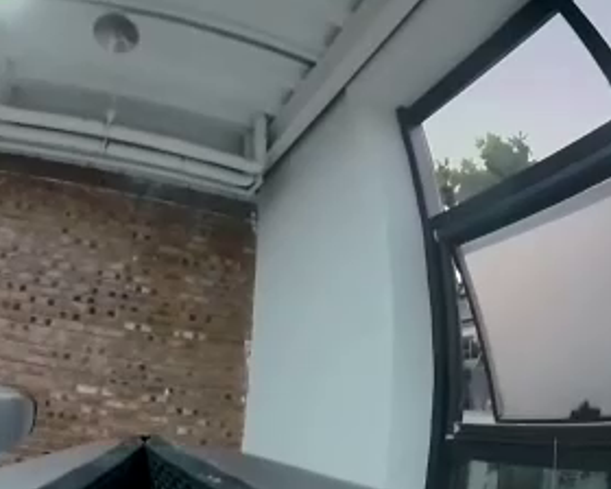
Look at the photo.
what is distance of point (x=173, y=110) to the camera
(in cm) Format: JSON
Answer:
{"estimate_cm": 199}
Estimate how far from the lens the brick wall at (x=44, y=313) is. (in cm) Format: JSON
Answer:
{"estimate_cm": 139}
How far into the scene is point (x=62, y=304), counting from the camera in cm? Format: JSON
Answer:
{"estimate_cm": 147}
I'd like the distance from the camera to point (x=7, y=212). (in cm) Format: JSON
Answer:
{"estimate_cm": 141}
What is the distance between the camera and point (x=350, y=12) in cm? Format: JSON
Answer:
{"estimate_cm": 157}
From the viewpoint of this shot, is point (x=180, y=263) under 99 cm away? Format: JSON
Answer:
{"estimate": false}
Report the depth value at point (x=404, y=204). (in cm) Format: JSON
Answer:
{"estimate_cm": 156}
